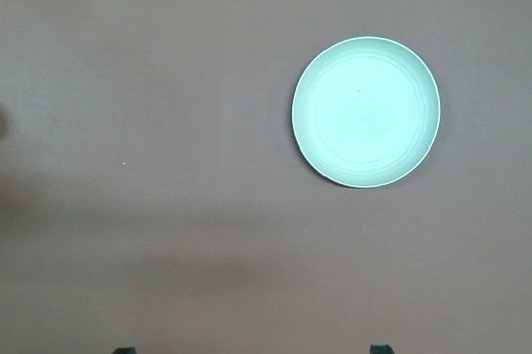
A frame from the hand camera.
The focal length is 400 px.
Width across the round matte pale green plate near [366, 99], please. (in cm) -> approximately 22.1 cm
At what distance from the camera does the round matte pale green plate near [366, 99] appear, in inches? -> approximately 23.8 in
